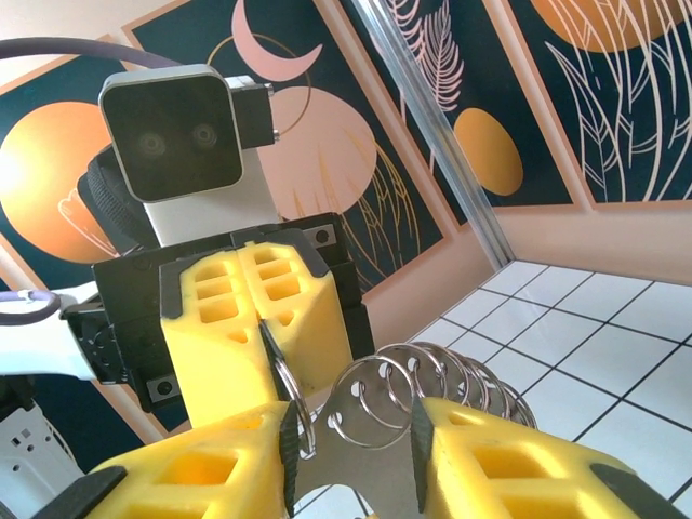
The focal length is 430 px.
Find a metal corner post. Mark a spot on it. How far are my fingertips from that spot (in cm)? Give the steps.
Where the fingertips would meet: at (355, 421), depth ≈ 9.3 cm
Metal corner post: at (438, 134), depth ≈ 84.9 cm
Forward = object depth − fingertip depth = 84.9 − 9.3 = 75.6 cm
Right of the fingertips ≈ 18.3 cm
Down from the fingertips ≈ -29.2 cm
Distance = √(forward² + right² + down²) = √(75.6² + 18.3² + (-29.2)²) = 83.1 cm
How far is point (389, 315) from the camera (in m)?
0.882
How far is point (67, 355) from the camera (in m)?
0.279
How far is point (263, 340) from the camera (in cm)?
10.8
